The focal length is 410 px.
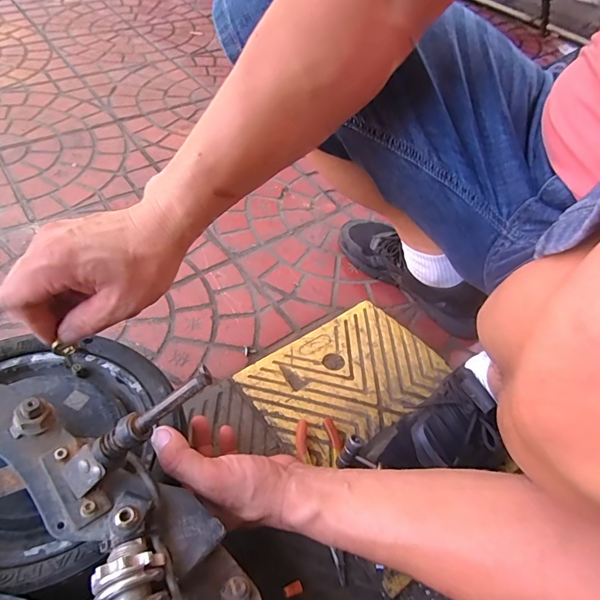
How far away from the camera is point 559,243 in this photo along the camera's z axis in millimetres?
159

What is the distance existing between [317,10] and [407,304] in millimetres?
457

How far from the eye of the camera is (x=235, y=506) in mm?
312

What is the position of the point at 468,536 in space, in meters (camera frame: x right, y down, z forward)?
(0.111, 0.157, 0.267)

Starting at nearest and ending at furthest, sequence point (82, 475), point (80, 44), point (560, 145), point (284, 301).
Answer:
point (82, 475) → point (560, 145) → point (284, 301) → point (80, 44)

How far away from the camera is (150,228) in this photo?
0.30m

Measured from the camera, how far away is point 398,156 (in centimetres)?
40.0

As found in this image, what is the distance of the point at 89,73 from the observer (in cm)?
105.9

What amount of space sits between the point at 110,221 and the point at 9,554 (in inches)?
9.48

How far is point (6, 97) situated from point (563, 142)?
3.707 feet

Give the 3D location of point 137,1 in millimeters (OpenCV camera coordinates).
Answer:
(-543, -994, 1383)

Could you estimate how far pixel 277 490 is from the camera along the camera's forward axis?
1.050ft

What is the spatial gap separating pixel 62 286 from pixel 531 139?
16.37 inches

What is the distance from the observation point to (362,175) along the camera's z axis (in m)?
0.47

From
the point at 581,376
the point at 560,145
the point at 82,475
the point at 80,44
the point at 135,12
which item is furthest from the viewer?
the point at 135,12

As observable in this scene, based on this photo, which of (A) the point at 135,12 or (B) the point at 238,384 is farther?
(A) the point at 135,12

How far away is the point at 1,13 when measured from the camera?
1239mm

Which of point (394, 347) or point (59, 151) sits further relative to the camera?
point (59, 151)

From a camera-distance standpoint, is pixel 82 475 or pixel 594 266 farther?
pixel 82 475

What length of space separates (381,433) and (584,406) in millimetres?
377

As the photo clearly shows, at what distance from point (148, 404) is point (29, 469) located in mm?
105

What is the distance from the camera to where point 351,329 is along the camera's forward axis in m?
0.60

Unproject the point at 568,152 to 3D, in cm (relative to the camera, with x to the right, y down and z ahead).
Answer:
(20.3, -11.1, 31.8)
